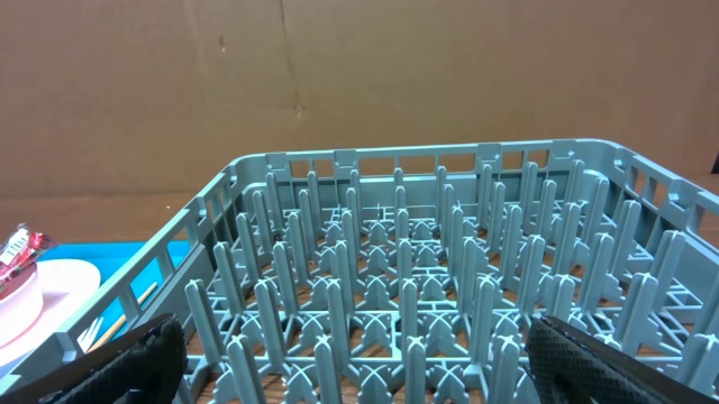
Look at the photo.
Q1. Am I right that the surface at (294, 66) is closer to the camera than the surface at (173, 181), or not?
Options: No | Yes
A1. Yes

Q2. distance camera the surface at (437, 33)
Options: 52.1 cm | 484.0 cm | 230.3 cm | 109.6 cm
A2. 52.1 cm

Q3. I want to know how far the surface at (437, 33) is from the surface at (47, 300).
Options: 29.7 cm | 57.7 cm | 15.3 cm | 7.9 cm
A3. 57.7 cm

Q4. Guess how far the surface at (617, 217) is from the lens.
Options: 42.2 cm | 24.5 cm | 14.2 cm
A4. 42.2 cm

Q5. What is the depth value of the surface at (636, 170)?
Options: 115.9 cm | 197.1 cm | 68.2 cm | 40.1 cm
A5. 40.1 cm

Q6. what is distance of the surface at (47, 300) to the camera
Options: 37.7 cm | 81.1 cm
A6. 37.7 cm

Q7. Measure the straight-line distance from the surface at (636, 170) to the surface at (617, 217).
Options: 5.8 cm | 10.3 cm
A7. 5.8 cm

